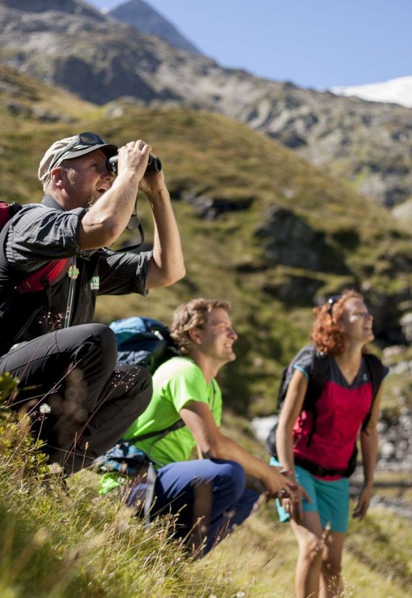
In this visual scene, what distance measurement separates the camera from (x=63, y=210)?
3.33 meters

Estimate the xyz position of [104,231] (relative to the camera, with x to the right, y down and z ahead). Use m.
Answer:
(-0.46, -0.31, 2.85)

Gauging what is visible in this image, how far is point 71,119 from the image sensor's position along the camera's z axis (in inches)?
3118

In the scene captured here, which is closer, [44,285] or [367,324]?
[44,285]

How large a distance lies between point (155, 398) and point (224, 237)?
4862 centimetres

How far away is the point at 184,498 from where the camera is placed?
3871mm

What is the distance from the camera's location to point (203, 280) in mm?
43875

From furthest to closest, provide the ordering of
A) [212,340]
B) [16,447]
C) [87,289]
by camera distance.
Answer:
[212,340] > [87,289] > [16,447]

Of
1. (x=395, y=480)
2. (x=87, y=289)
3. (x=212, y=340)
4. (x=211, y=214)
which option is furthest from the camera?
(x=211, y=214)

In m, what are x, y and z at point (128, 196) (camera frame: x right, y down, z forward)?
(-0.37, -0.49, 3.02)

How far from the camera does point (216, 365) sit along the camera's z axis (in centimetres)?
476

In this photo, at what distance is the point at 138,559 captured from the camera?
9.02ft

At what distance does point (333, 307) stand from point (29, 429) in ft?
10.8

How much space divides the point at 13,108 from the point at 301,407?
7977 centimetres

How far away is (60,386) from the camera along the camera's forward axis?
3070 millimetres

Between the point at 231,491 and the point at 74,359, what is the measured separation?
1.42m

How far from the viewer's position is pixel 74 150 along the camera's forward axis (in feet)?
11.5

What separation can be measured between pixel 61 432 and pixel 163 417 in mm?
1215

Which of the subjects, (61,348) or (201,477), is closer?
(61,348)

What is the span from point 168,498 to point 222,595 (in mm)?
1022

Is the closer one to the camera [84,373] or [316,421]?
[84,373]

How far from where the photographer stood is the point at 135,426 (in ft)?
14.4

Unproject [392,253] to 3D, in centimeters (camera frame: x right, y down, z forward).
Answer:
(1627, -397, 5509)
